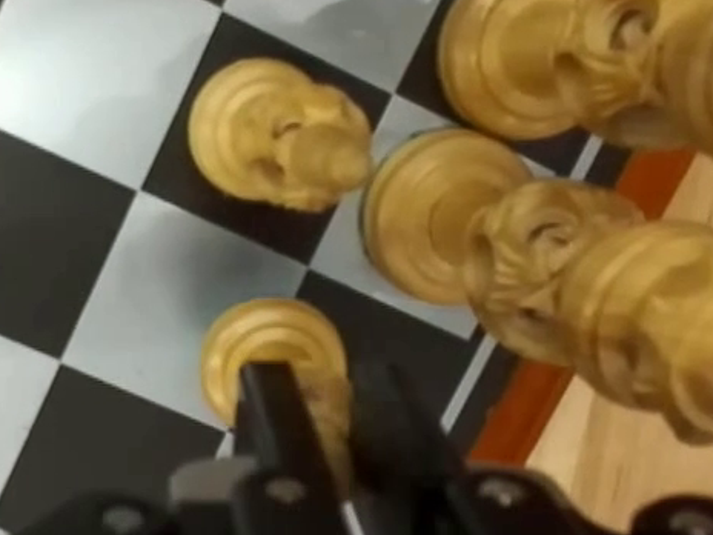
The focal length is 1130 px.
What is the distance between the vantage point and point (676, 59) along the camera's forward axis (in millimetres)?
169

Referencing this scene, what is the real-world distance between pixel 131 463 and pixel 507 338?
0.289 ft

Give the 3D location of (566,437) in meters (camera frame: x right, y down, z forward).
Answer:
(0.050, 0.042, 0.290)

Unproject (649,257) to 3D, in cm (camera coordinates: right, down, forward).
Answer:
(3.8, -0.1, 16.2)

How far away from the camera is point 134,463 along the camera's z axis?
0.779 ft

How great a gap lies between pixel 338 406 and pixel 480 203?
6.2 cm

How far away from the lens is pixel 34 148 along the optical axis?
8.62 inches

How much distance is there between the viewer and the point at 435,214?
0.753 feet

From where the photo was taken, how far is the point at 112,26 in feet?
0.720

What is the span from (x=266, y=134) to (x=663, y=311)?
6.8 centimetres

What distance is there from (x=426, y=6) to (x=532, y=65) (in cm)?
2.6

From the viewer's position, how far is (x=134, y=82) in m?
0.223

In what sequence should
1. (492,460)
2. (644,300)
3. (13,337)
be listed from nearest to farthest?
(644,300) < (13,337) < (492,460)

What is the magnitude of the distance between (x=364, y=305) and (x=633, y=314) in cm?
9.3

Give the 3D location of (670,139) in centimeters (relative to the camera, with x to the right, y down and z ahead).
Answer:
(4.8, -2.0, 19.0)

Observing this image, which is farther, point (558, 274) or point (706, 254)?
point (558, 274)

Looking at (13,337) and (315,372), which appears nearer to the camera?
(315,372)

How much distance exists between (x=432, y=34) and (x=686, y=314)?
10.5 centimetres

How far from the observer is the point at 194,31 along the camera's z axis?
0.736 feet

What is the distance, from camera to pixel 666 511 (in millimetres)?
130

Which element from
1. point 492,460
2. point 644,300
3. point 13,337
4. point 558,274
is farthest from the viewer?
point 492,460

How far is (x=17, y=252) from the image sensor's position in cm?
22.2

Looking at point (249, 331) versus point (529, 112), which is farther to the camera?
point (529, 112)
